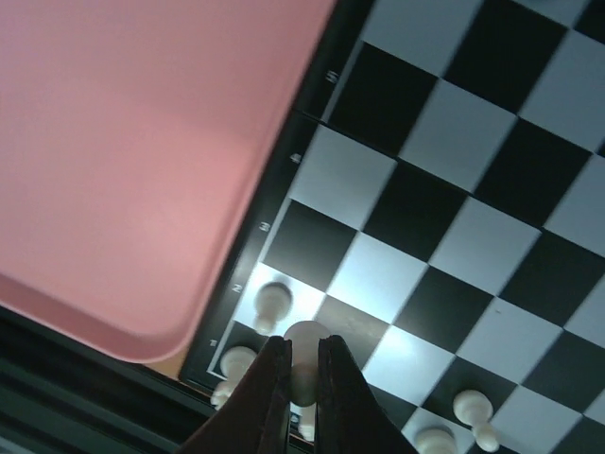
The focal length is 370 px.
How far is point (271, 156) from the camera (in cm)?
14.9
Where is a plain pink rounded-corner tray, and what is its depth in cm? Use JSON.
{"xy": [144, 108], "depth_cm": 16.1}
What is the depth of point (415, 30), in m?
0.131
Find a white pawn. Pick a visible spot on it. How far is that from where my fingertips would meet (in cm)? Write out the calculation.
Where the fingertips would meet: at (307, 357), depth ≈ 9.5 cm
White pawn: at (274, 298), depth ≈ 15.8 cm
Forward = object depth - fingertip depth = 15.8 - 9.5 = 6.3 cm
Right of the fingertips ≈ -1.3 cm
Down from the fingertips ≈ -0.3 cm
Total distance = √(forward² + right² + down²) = √(6.3² + (-1.3)² + (-0.3)²) = 6.4 cm
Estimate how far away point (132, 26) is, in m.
0.153
